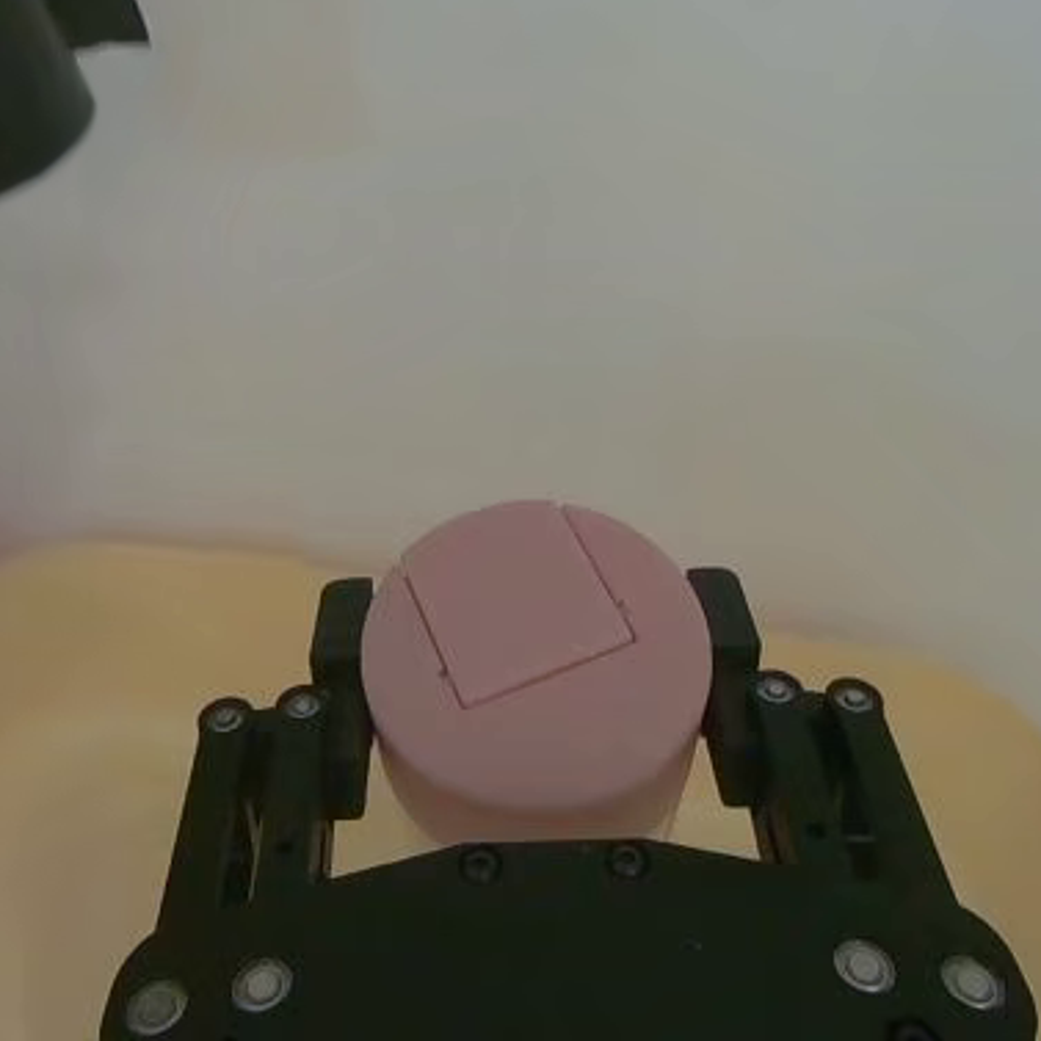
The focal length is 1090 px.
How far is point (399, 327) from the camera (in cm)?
32.0
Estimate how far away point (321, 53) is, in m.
0.277
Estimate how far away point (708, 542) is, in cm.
35.7
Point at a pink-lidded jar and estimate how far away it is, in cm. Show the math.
Pixel: (539, 666)
Edge pixels: (363, 672), (708, 672)
Apparent size = 708 − 363 = 345 px
Physical size ≈ 4.7 cm
Depth = focal length × physical size ÷ apparent size = 1090 × 4.7 ÷ 345 = 14.8 cm
